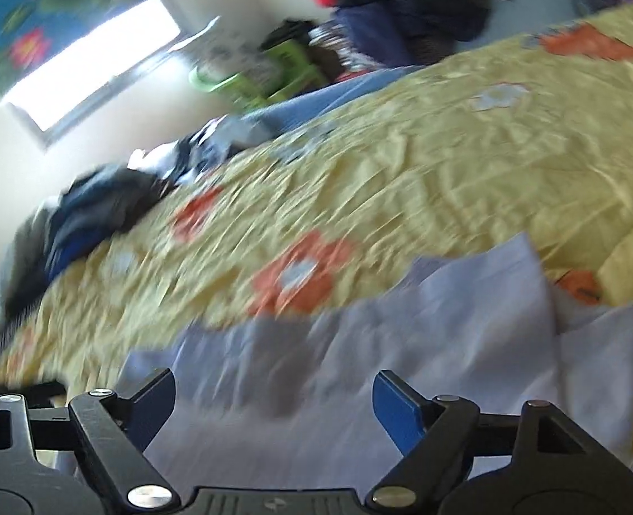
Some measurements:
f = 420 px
(1) Tell which is farther away: pixel column 132, row 89 or pixel column 261, row 250.
Solution: Pixel column 132, row 89.
(2) Which is at a greater distance from the camera, the pale lilac garment @ column 391, row 351 or pixel column 31, row 155?
Solution: Pixel column 31, row 155.
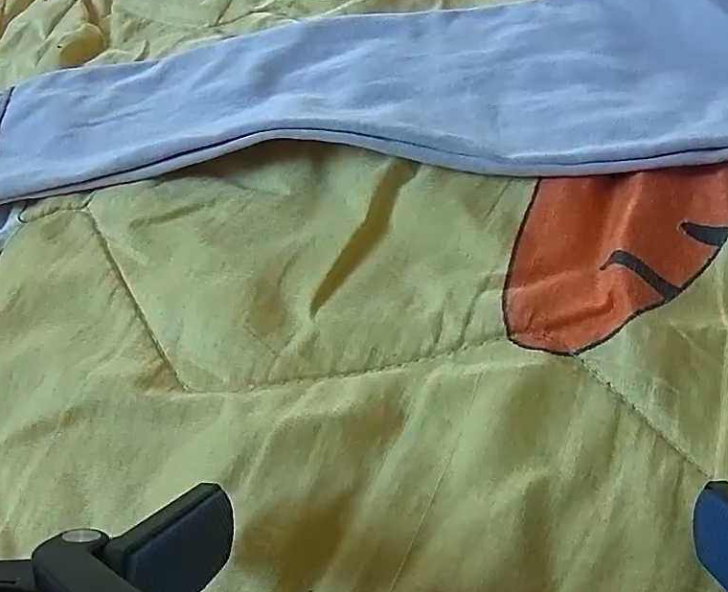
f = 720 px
(3) Tell which is farther away: pixel column 394, row 87 or the yellow quilt @ column 283, row 352.
Solution: Pixel column 394, row 87.
(4) Which is at a greater distance from the camera, pixel column 219, row 448 or pixel column 409, row 579?
Solution: Pixel column 219, row 448.
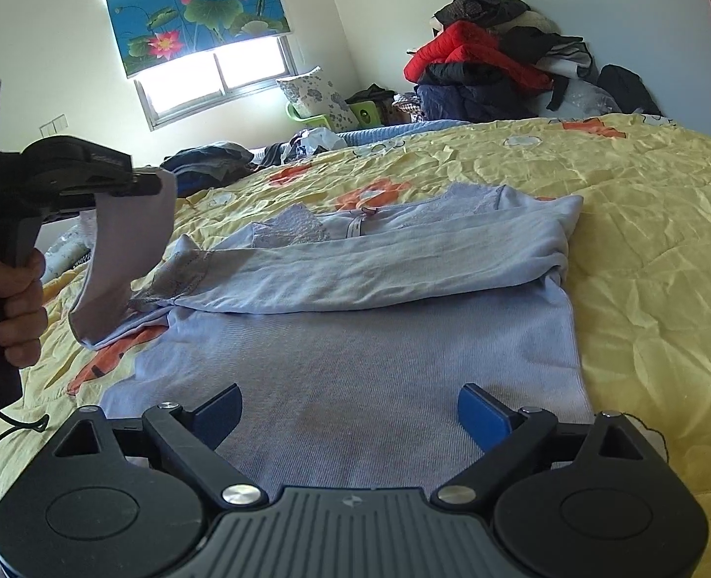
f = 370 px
(5) Tell which is farther away: the crinkled yellow floral quilt @ column 650, row 248 or pixel column 376, row 241.
Solution: Pixel column 376, row 241.
(6) Which is at a greater distance from the camera, pixel column 310, row 544 or pixel column 156, row 51?
Solution: Pixel column 156, row 51.
